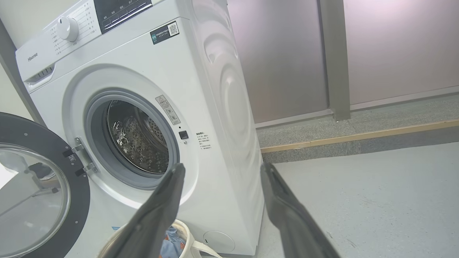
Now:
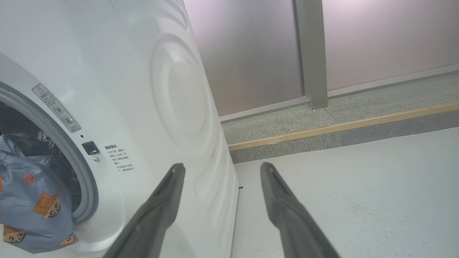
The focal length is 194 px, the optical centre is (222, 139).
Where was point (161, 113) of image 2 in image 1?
[224, 116]
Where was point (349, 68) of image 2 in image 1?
[371, 85]
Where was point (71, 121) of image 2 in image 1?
[175, 118]
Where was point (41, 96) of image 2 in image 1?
[160, 102]
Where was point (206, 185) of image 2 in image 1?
[246, 170]
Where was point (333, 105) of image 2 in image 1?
[355, 117]
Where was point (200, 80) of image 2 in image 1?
[243, 94]
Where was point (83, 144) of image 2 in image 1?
[179, 132]
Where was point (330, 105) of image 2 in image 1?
[353, 117]
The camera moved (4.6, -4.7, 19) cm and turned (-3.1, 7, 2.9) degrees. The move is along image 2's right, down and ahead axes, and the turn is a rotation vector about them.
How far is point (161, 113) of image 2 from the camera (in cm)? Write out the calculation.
Match in image 1: (224, 116)
Lens distortion: small
Corrected for the turn = (224, 116) rotated by (3.1, -7, -2.9) degrees = (199, 106)
Shift in x = 199 - 161 = 38 px
Pixels from centre = 199 - 222 = -23 px
Depth = (focal length * move right - pixels from centre * move ahead) / shift = (194 * 4.6 - (-23) * 19) / 38 = (892.4 - (-437)) / 38 = 1329.4 / 38 = 35.0 cm
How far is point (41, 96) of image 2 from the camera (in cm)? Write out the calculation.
Match in image 1: (160, 102)
Lens distortion: too large to triangulate
Depth by eye: about 28.2 cm
